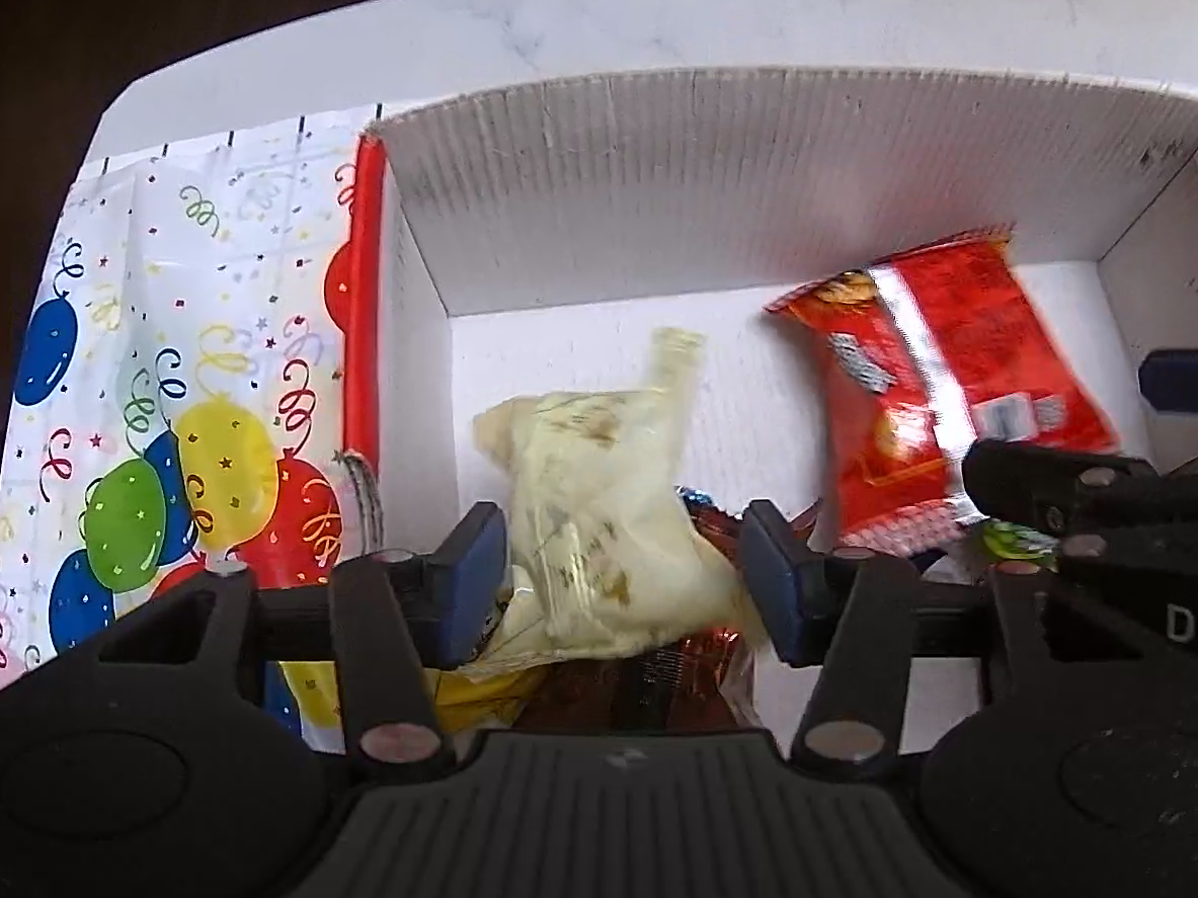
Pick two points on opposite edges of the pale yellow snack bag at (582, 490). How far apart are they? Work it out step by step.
Physical size ≈ 5.6 cm
Edges: (563, 391), (614, 658)
Size in the image = sqrt((614 - 563)^2 + (658 - 391)^2) = 272 px
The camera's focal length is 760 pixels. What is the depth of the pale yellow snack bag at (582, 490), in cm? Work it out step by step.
Depth = focal length * physical size / size in the image = 760 * 5.6 / 272 = 15.6 cm
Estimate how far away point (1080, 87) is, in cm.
19.2
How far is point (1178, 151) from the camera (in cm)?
21.3
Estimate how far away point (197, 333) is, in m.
0.267
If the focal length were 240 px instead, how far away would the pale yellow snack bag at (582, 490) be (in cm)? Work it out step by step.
Depth = focal length * physical size / size in the image = 240 * 5.6 / 272 = 4.9 cm
